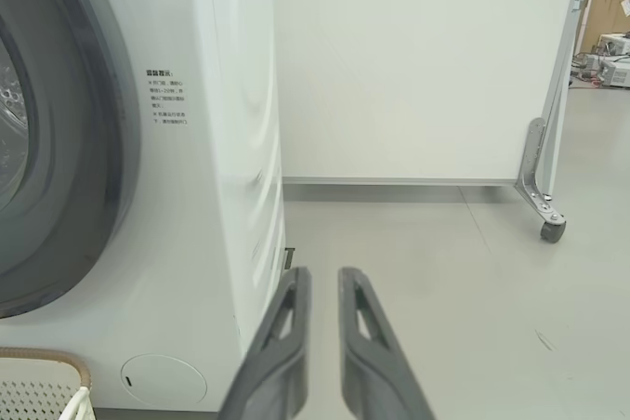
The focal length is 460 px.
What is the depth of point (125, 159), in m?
0.367
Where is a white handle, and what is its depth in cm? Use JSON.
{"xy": [77, 405], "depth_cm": 45.4}
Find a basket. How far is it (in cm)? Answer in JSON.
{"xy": [28, 385], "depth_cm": 54.8}
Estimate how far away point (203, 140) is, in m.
0.392
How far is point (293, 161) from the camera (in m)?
1.050
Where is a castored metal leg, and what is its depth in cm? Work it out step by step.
Position in the image: (527, 177)
Edges: (526, 135), (547, 241)
Apparent size = √((547 - 526)² + (241 - 135)²) = 108 px
Actual size ≈ 24.6 cm
Distance from the camera = focal length × actual size / apparent size = 460 × 24.6 / 108 = 104.8 cm
